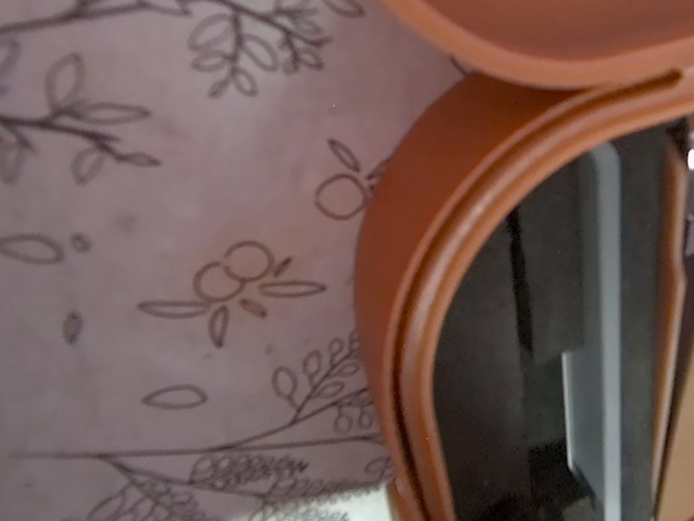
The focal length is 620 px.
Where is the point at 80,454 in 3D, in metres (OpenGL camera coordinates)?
(-0.028, -0.020, -0.086)

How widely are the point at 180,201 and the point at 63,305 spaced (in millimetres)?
15

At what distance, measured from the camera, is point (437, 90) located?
0.070 m

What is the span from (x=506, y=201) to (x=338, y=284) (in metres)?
0.025

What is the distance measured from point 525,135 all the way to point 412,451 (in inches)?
1.56

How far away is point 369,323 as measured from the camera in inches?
3.06

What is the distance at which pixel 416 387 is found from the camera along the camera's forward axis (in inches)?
2.91

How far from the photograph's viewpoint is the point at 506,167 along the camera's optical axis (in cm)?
6.3

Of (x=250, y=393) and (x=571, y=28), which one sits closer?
(x=571, y=28)

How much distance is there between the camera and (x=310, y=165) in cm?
7.2

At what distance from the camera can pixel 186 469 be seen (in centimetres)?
9.1

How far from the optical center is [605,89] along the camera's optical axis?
6.0 cm

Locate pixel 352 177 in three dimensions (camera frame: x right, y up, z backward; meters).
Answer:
(0.001, 0.009, -0.074)

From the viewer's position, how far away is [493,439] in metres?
0.085

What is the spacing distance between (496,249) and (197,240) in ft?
0.106

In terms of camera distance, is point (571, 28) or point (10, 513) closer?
point (571, 28)

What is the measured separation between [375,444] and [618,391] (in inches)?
1.42

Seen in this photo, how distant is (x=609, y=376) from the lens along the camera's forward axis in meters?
0.083

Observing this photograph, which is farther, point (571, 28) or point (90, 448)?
point (90, 448)

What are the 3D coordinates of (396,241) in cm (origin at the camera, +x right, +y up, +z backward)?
(0.6, 0.2, -7.1)
